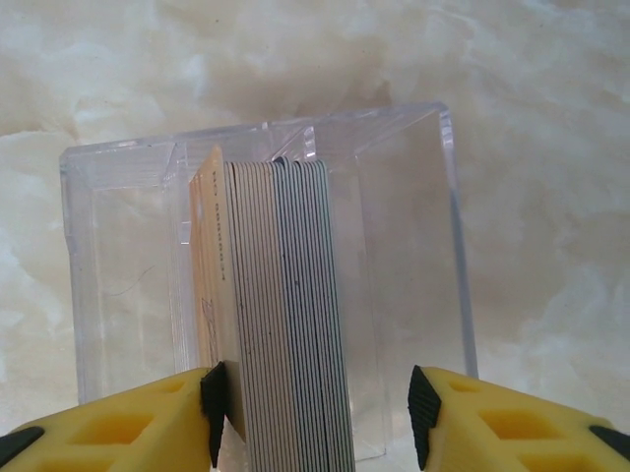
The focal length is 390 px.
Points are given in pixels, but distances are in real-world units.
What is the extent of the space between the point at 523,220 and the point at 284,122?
4.19 inches

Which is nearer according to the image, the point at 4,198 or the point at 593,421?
the point at 593,421

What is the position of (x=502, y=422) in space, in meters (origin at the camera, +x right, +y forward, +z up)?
(0.034, 0.070, -0.033)

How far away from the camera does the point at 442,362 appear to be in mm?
154

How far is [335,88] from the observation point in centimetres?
15.7

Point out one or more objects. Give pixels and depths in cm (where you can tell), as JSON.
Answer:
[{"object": "clear plastic box", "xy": [413, 246]}, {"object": "credit cards", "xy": [276, 295], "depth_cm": 8.5}]

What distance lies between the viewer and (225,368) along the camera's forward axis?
0.094 metres

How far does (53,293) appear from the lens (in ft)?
0.472

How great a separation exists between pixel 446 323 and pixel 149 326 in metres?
0.116

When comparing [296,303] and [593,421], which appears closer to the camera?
[593,421]

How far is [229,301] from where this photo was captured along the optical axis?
0.086m

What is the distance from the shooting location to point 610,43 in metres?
0.169

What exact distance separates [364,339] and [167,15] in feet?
0.496

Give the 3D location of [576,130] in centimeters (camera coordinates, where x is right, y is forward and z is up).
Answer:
(11.3, 16.5, 4.7)

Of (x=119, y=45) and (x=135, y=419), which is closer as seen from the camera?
(x=135, y=419)

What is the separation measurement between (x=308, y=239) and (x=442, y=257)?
88 millimetres

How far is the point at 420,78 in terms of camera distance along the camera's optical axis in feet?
0.527

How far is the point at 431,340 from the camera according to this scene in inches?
6.08
